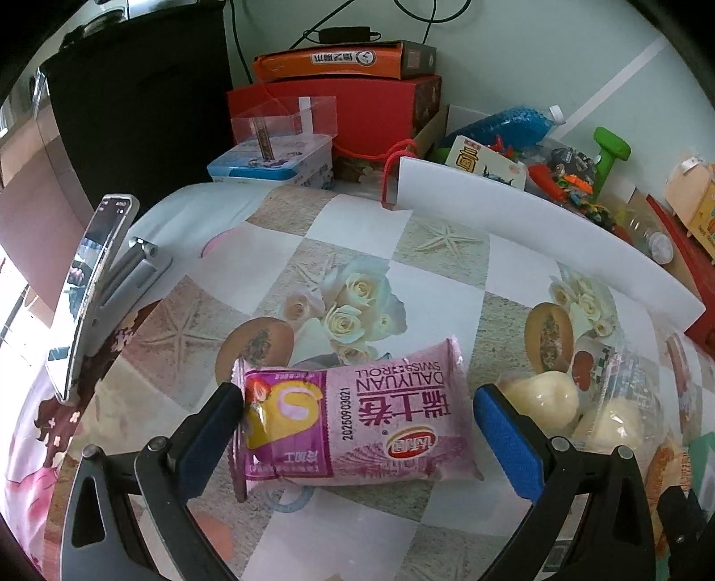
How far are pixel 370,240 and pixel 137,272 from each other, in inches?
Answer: 8 inches.
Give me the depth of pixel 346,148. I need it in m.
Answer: 0.32 metres.
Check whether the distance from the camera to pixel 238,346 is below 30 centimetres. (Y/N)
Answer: Y.
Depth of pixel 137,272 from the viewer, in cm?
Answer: 18 centimetres.
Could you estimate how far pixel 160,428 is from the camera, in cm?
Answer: 11 centimetres.
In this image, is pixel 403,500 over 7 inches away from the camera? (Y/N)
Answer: N.
